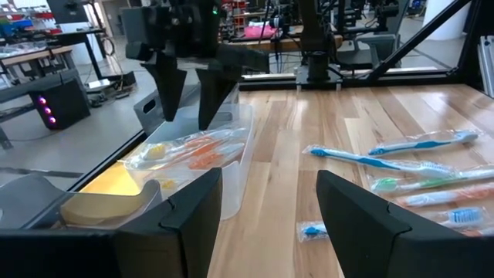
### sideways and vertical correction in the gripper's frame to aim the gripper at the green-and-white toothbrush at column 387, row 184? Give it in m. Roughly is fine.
Right by 0.17 m, down by 0.11 m

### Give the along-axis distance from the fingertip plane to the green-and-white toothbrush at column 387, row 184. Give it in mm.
185 mm

